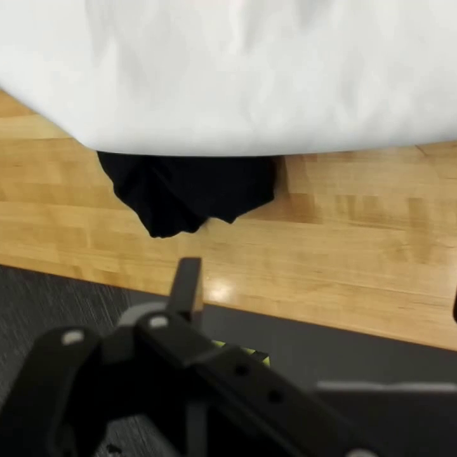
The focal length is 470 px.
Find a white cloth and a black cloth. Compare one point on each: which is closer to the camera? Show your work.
White cloth: pixel (285, 70), depth ≈ 30.0 cm
Black cloth: pixel (196, 190), depth ≈ 37.6 cm
Depths: 30.0 < 37.6
Answer: white cloth
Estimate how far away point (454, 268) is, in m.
0.343
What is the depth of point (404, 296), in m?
0.371
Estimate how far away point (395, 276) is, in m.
0.368
